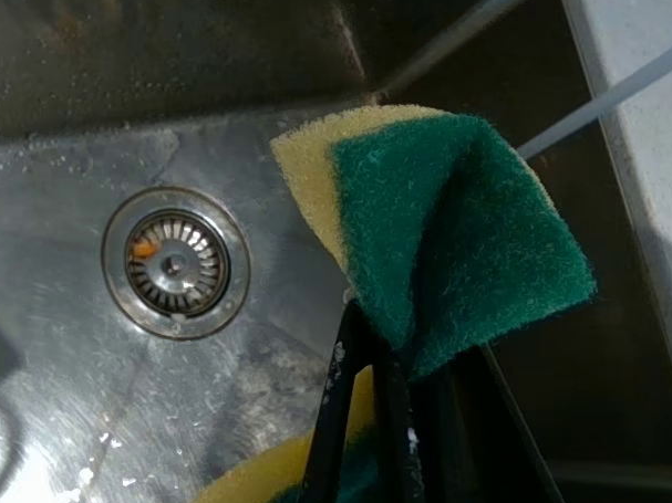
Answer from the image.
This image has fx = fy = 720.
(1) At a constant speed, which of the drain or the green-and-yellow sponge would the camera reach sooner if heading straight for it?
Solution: The green-and-yellow sponge.
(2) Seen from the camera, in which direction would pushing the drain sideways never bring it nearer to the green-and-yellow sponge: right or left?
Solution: Left.
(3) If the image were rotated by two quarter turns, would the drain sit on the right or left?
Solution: Right.
